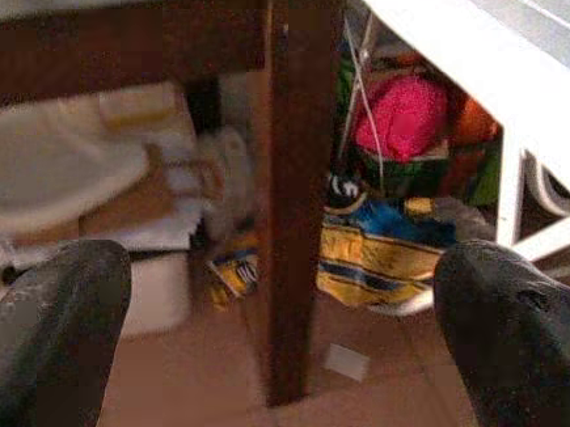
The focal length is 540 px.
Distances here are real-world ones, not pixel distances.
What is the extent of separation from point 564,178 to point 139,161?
743 millimetres

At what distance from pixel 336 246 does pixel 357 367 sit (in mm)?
236

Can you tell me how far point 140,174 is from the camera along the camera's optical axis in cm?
87.9

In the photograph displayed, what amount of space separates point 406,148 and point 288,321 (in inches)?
15.31

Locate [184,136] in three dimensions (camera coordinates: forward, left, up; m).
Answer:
(0.934, 0.180, 0.135)

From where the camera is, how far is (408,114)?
923mm

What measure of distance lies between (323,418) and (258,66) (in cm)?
64.9

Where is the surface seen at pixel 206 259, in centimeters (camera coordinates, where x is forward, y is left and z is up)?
(110.1, 16.7, -9.8)

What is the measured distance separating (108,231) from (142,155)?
14.9cm

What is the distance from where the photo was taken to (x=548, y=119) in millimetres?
236

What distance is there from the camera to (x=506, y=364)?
0.078m

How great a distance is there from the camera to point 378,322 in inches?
39.97

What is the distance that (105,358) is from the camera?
3.38 inches

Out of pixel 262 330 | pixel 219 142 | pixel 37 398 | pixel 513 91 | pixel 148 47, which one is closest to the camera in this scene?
pixel 37 398

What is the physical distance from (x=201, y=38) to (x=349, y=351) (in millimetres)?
711

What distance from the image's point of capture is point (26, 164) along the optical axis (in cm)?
86.0

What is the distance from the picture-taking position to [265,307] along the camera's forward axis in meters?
0.699

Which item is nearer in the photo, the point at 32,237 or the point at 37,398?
the point at 37,398

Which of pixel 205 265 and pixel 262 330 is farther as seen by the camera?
pixel 205 265

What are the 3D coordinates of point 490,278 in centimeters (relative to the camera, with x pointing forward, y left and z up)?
(8.7, -3.3, -1.0)

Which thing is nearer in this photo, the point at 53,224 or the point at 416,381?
the point at 53,224

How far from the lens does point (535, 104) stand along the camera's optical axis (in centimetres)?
24.3

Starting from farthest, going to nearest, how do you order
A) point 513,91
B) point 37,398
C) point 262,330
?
point 262,330
point 513,91
point 37,398
